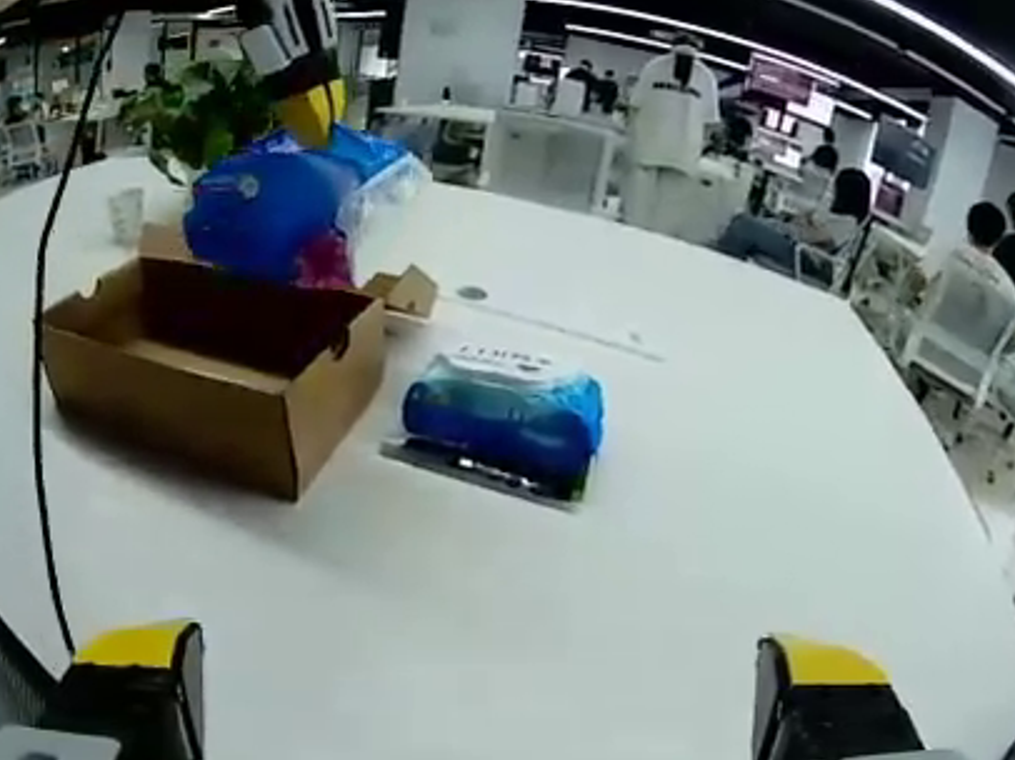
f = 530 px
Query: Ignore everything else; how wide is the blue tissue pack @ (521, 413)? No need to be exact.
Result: The breadth of the blue tissue pack @ (521, 413) is about 4 inches.
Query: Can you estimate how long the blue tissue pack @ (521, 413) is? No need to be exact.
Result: In real life, the blue tissue pack @ (521, 413) is about 5 inches long.
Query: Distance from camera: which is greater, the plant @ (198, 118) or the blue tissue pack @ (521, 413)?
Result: From the camera's viewpoint, the farther of the plant @ (198, 118) and the blue tissue pack @ (521, 413) is the plant.
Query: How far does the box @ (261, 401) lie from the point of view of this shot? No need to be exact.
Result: From where the picture was taken, the box @ (261, 401) is about 12 inches away.
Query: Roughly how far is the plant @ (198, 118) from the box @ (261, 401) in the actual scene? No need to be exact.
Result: The 3D distance between the plant @ (198, 118) and the box @ (261, 401) comes to 23 inches.
